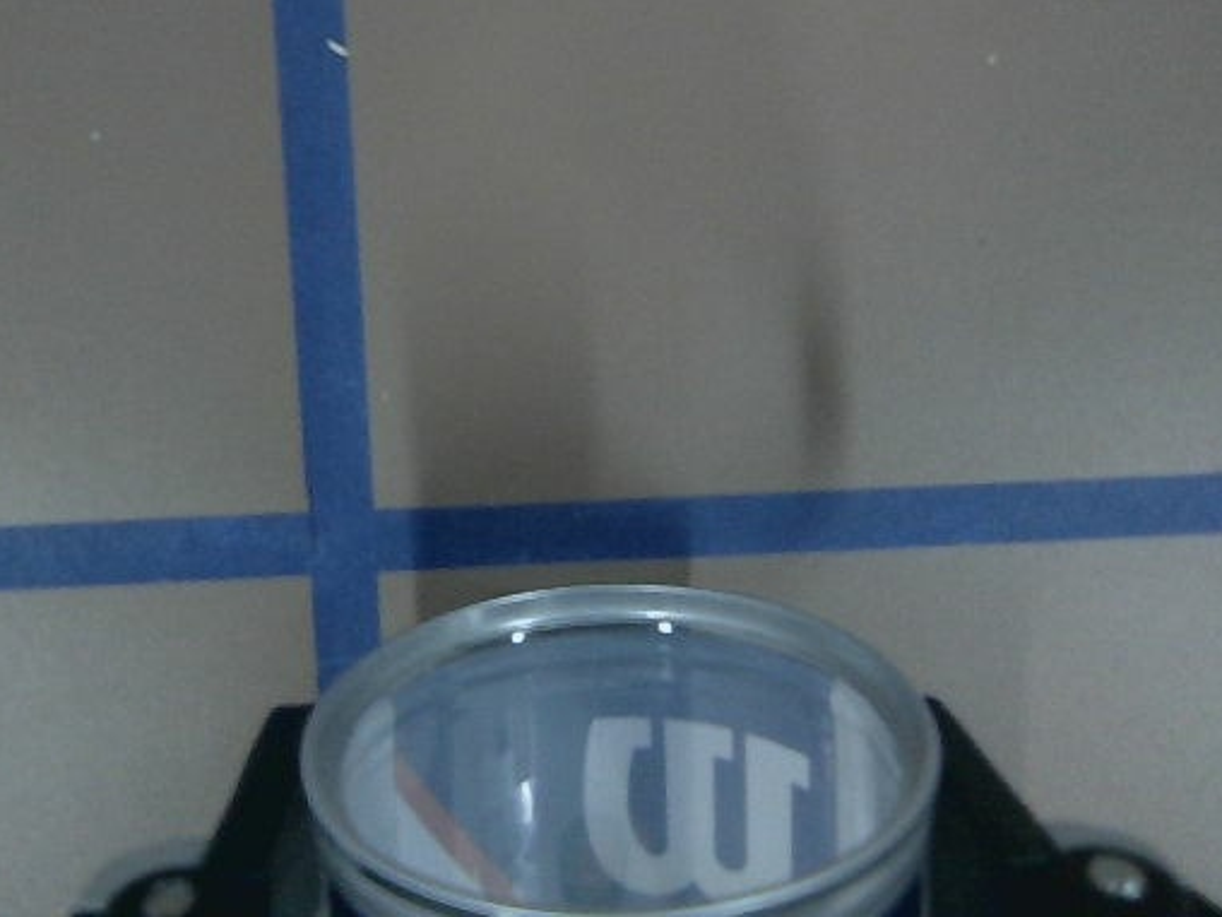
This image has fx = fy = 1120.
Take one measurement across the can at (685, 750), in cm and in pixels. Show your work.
Physical size ≈ 7.8 cm
Opposite edges: (301, 750), (939, 750)
Size in the image = 939 − 301 = 638 px
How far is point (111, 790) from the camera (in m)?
0.173
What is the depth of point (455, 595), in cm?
17.2
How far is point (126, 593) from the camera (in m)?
0.169
